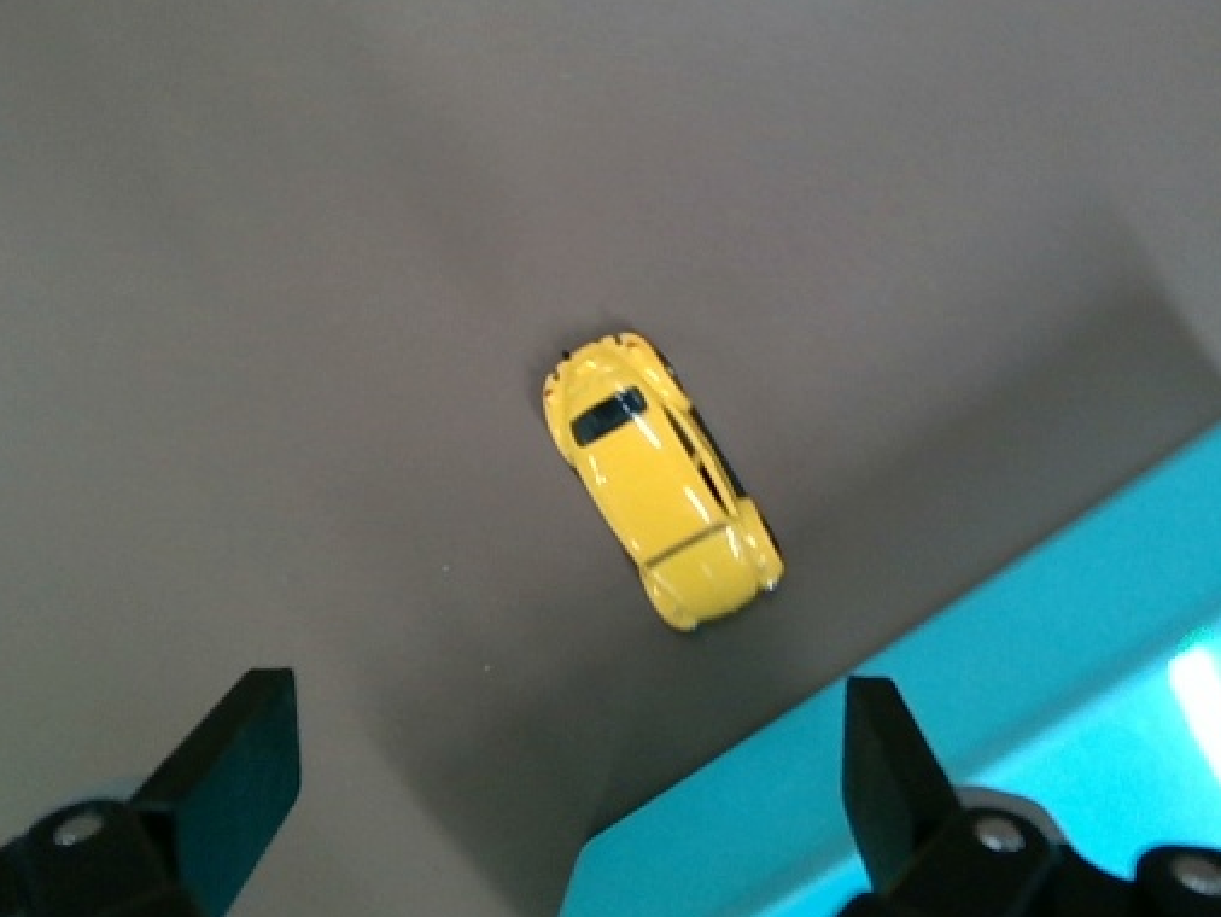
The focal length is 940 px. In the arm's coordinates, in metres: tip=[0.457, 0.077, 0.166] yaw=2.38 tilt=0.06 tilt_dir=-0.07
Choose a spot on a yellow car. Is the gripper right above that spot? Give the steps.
Yellow car: at (626, 425)
Where the gripper would land: (623, 474)
Error right in the picture ≈ 0.001 m
Error up in the picture ≈ 0.016 m
Picture right, in the arm's axes = (cos(yaw), sin(yaw)) = (cos(2.38), sin(2.38)) = (-0.724, 0.690)
Picture up, in the arm's axes = (-sin(yaw), cos(yaw)) = (-0.690, -0.724)
Move = error right × picture right + error up × picture up = 0.001 × (-0.724, 0.690) + 0.016 × (-0.690, -0.724) = (-0.012, -0.011) m
Target = tip + move = (0.457, 0.077) + (-0.012, -0.011) = (0.445, 0.066) m
Distance to move = √((-0.012)² + (-0.011)²) = 0.016 m
Lined up (within 0.02 m)? 0.016 < 0.02, so yes
